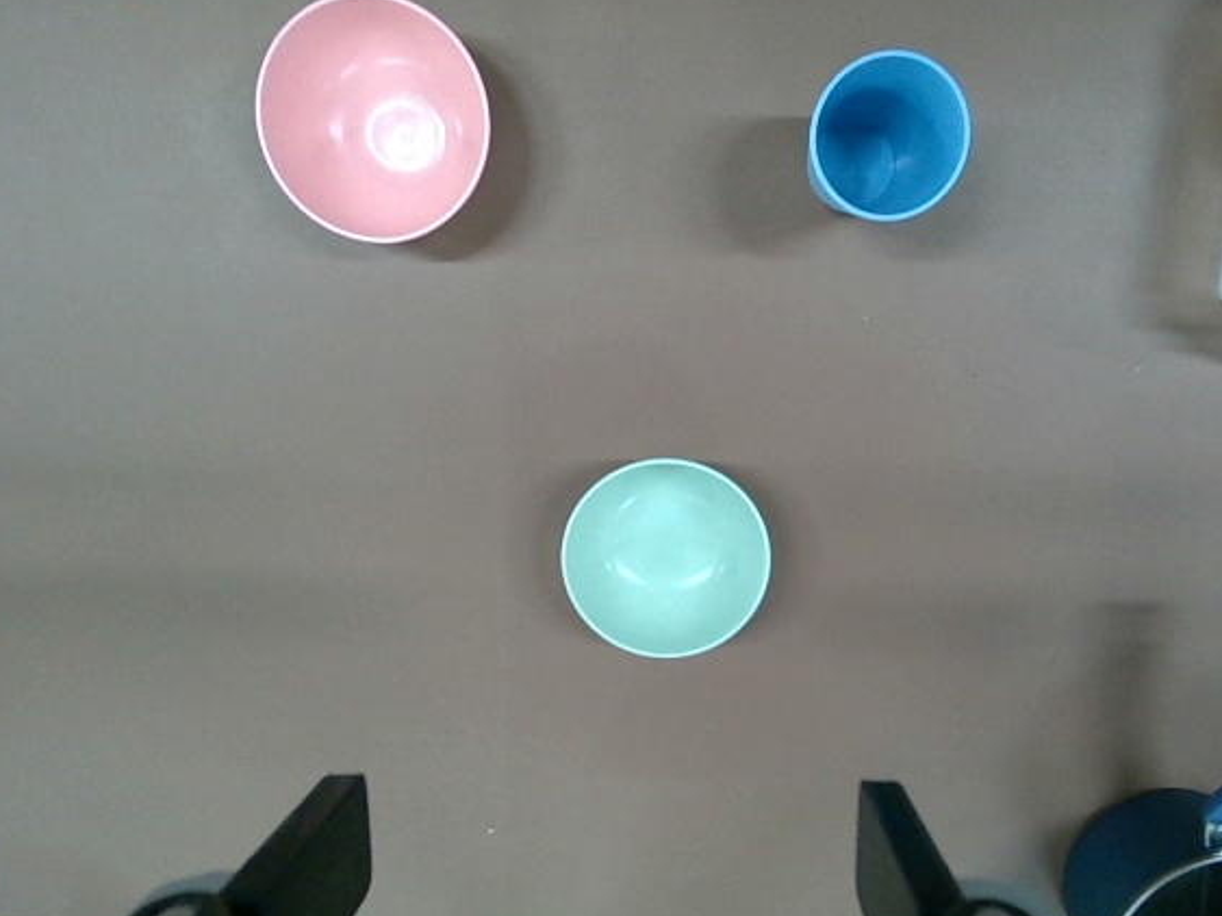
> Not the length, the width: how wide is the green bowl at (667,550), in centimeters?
13.8 centimetres.
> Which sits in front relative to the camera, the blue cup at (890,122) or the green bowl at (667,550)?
The blue cup.
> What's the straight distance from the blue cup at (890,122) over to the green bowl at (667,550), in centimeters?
30.7 centimetres.
